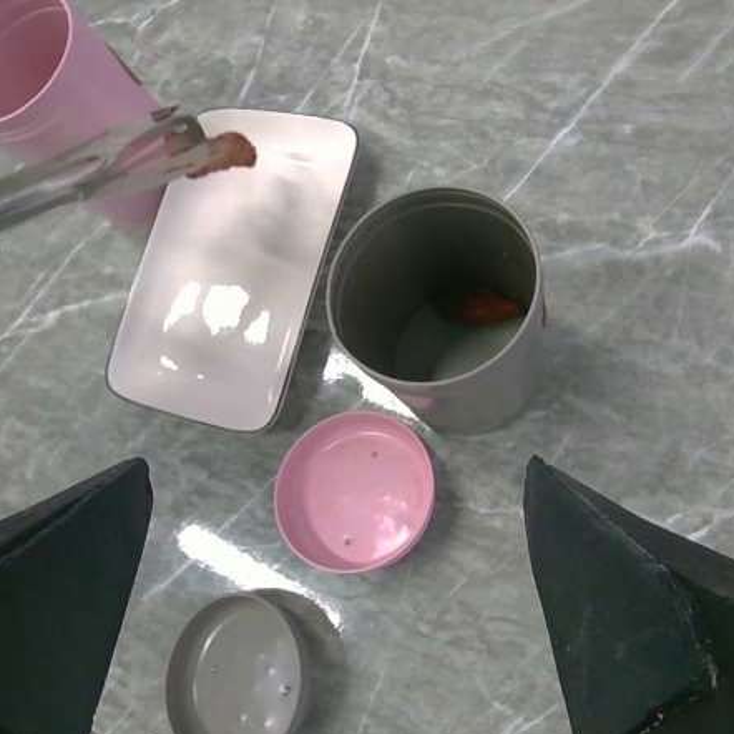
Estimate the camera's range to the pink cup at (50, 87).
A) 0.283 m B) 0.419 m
B
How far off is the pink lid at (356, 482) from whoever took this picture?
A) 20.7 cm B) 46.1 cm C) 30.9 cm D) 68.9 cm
B
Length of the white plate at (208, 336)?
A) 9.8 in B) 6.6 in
A
